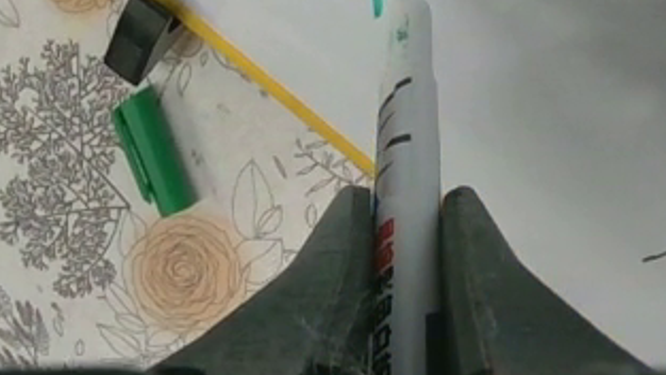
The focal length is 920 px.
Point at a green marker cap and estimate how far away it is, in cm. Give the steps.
Position in the image: (143, 131)
Opposite edges: (129, 96), (175, 211)
Size in pixels = √((175 − 129)² + (211 − 96)²) = 124 px
True size ≈ 3.9 cm
Depth = focal length × true size ÷ size in pixels = 920 × 3.9 ÷ 124 = 28.9 cm
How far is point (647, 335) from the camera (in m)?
0.238
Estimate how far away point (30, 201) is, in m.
0.312
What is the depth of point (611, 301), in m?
0.239
